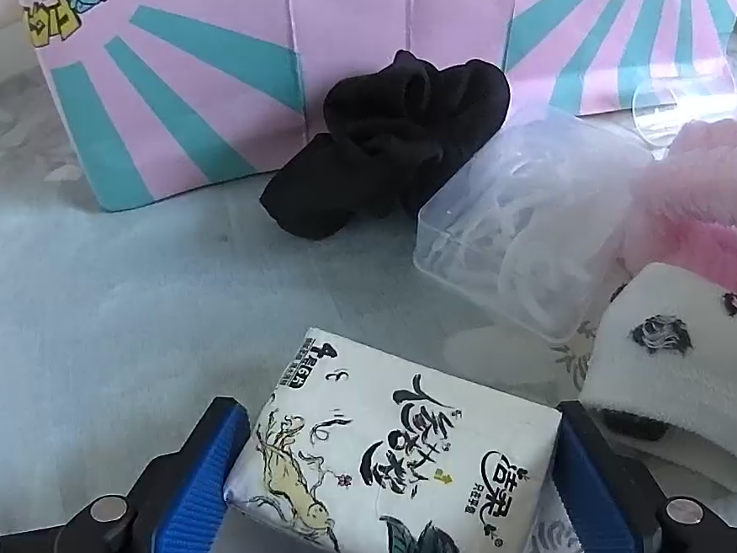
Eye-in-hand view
Can you tell me which is farther away, the white tissue pack or the black sock? The black sock.
How far from the white tissue pack at pixel (399, 467) is the black sock at pixel (390, 143) in m? 0.095 meters.
How long does the black sock measure from end to end in m? 0.079 meters.
